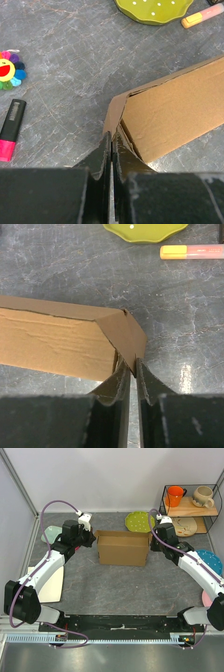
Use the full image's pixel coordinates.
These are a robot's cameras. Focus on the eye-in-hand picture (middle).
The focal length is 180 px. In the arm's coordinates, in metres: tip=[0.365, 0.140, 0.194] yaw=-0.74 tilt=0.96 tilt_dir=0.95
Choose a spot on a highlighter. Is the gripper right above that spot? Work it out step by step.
Highlighter: pixel (195, 251)
Going straight down, the gripper lands at: (151, 356)
Gap right in the image ≈ 0.079 m
Gap up in the image ≈ 0.175 m
Image right, in the arm's axes = (cos(yaw), sin(yaw)) = (cos(-0.74), sin(-0.74)) = (0.738, -0.674)
Image up, in the arm's axes = (-sin(yaw), cos(yaw)) = (0.674, 0.738)
Move = gap right * image right + gap up * image up = 0.079 * (0.738, -0.674) + 0.175 * (0.674, 0.738) = (0.176, 0.076) m
New position = tip + move = (0.365, 0.140) + (0.176, 0.076) = (0.541, 0.216) m
Distance to move = sqrt(0.176^2 + 0.076^2) = 0.192 m
Lined up (within 0.02 m)? 0.192 >= 0.02, so no
